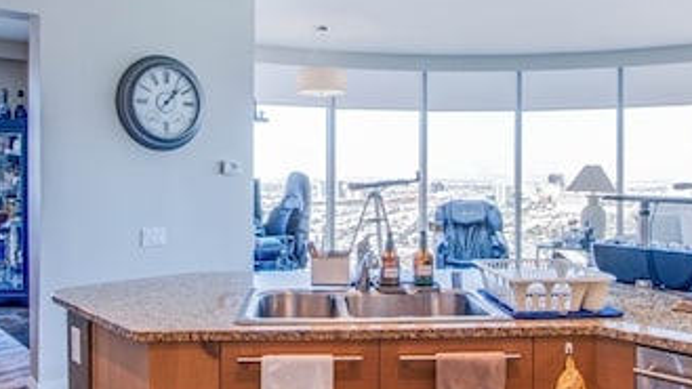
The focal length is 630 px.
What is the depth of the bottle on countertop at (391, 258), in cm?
236.9
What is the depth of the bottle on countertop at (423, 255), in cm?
238.9
